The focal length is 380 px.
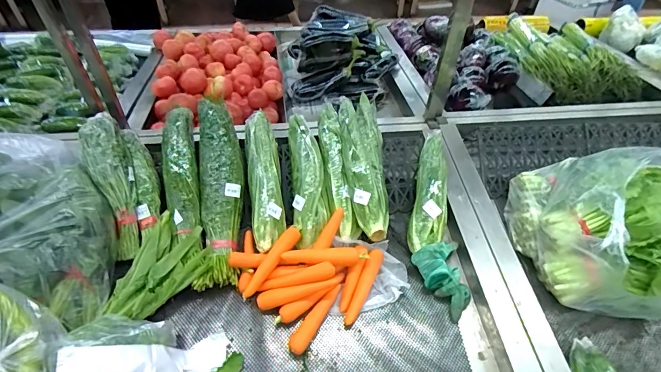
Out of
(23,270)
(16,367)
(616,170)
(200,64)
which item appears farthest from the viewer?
(200,64)

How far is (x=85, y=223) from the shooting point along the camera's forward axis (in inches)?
31.49

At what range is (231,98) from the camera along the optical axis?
1321mm

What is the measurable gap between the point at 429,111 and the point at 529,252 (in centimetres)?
50.5

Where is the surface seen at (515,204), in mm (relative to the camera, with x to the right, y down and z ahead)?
(519, 50, 1060)

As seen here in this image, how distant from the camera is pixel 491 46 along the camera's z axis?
161.1 centimetres

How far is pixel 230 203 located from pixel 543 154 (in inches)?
36.31

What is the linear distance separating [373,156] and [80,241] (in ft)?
2.30

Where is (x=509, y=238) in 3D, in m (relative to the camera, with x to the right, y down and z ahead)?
(0.456, 0.134, 0.964)

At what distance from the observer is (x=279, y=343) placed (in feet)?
2.59

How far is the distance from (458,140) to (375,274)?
20.95 inches

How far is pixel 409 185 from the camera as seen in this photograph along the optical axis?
1061 millimetres

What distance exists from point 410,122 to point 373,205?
0.42m

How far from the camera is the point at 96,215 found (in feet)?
2.74

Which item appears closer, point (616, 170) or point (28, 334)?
point (28, 334)

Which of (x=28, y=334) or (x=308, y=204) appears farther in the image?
(x=308, y=204)

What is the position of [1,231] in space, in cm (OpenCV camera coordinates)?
(-66.7, 9.3, 76.6)

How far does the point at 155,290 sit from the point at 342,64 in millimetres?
955

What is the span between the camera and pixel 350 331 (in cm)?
81.7

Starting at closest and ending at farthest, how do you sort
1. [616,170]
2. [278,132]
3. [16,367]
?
[16,367], [616,170], [278,132]

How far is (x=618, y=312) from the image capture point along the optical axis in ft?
2.63

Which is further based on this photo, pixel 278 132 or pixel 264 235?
pixel 278 132

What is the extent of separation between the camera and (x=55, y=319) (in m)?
0.73
